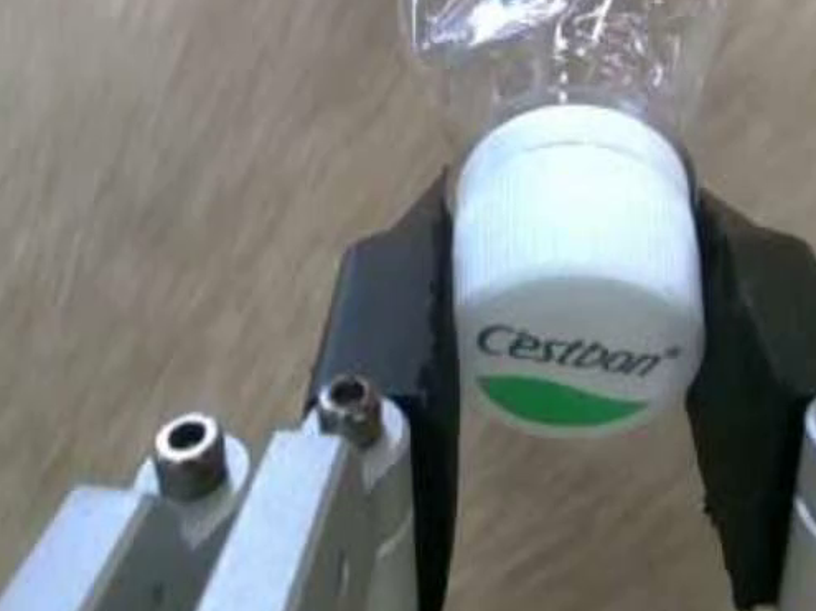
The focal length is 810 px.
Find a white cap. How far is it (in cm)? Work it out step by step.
Position in the image: (574, 259)
Edge pixels: (455, 275), (697, 265)
Apparent span = sqrt((697 - 455)^2 + (275 - 265)^2) = 242 px
Actual span ≈ 3.2 cm
Depth = focal length * actual span / apparent span = 810 * 3.2 / 242 = 10.7 cm
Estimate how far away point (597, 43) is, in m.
0.116
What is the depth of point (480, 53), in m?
0.120
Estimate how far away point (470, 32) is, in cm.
12.2
